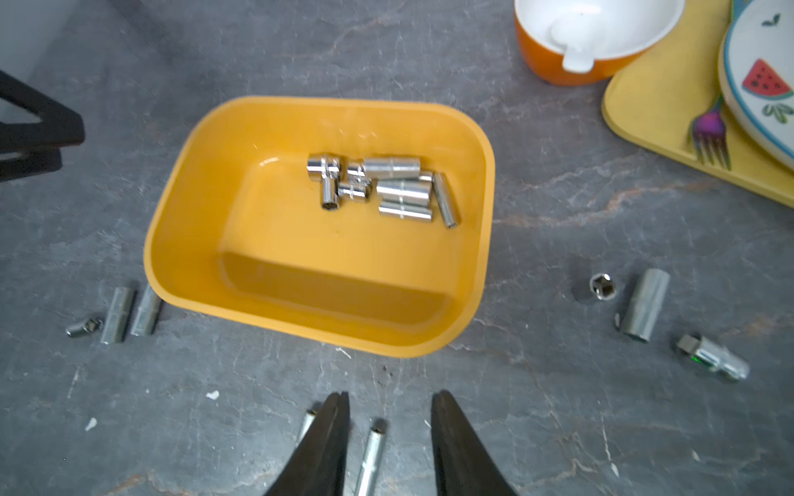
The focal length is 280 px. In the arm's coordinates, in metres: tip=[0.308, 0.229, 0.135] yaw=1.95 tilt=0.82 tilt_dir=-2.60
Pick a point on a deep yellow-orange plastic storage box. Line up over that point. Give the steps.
Deep yellow-orange plastic storage box: pixel (351, 277)
Where the gripper would land: (419, 377)
Gap right in the image ≈ -0.055 m
Gap up in the image ≈ 0.073 m
Image right, in the arm's axes = (cos(yaw), sin(yaw)) = (cos(1.95), sin(1.95)) = (-0.370, 0.929)
Image up, in the arm's axes = (-sin(yaw), cos(yaw)) = (-0.929, -0.370)
Move = gap right × image right + gap up × image up = -0.055 × (-0.370, 0.929) + 0.073 × (-0.929, -0.370) = (-0.047, -0.078) m
Target = tip + move = (0.308, 0.229) + (-0.047, -0.078) = (0.261, 0.151) m
Length of the move = √((-0.047)² + (-0.078)²) = 0.091 m
Lined up before the move (within 0.02 m)? 0.091 ≥ 0.02, so no
